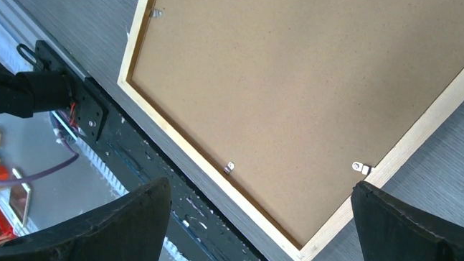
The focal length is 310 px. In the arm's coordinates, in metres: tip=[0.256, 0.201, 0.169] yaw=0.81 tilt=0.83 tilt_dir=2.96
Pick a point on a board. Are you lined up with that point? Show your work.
Board: pixel (298, 73)
Where the gripper would land if lowered straight down: (351, 138)
Error right in the image ≈ -0.053 m
Error up in the image ≈ 0.057 m
Image right, in the arm's axes = (cos(yaw), sin(yaw)) = (cos(0.81), sin(0.81)) = (0.689, 0.724)
Image up, in the arm's axes = (-sin(yaw), cos(yaw)) = (-0.724, 0.689)
Move = error right · image right + error up · image up = -0.053 · (0.689, 0.724) + 0.057 · (-0.724, 0.689) = (-0.078, 0.001) m
Target = tip + move = (0.256, 0.201) + (-0.078, 0.001) = (0.178, 0.202) m
Length of the move = √((-0.078)² + 0.001²) = 0.078 m
Lined up (within 0.02 m)? 0.078 ≥ 0.02, so no
